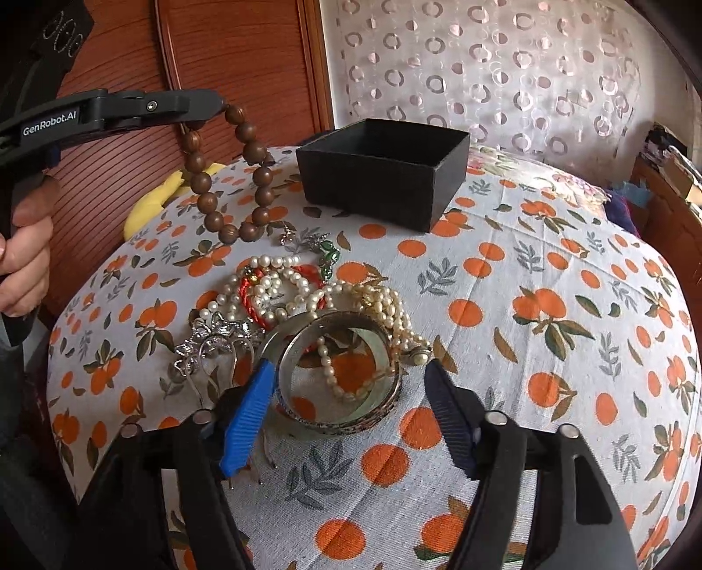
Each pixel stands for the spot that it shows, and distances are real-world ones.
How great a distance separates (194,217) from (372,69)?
6.966 feet

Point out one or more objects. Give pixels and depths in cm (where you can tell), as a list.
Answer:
- orange-print cloth (548, 329): 13.5 cm
- metal bangle (340, 372)
- bracelet (227, 175)
- red cord (252, 310)
- wooden wall panel (241, 57)
- open black box (381, 175): 18.4 cm

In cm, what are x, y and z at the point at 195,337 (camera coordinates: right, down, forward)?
(-9.2, 2.5, 14.2)

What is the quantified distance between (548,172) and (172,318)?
4.425 ft

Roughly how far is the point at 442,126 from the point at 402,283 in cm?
207.1

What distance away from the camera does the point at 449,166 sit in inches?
7.29

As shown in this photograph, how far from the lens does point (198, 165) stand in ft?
0.398

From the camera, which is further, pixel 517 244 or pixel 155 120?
pixel 517 244

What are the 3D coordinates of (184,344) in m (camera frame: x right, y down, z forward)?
(-0.100, 0.029, 0.140)

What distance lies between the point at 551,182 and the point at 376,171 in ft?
3.605

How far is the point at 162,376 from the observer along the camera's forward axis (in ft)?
0.464

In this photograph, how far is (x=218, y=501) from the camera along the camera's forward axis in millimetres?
41

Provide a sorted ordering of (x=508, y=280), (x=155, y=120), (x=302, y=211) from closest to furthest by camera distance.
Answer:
(x=155, y=120) → (x=508, y=280) → (x=302, y=211)

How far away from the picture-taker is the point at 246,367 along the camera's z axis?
14.2 cm

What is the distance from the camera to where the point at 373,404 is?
0.120 meters

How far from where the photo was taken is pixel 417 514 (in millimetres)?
86

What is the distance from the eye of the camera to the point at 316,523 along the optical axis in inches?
3.40

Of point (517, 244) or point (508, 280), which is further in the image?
point (517, 244)
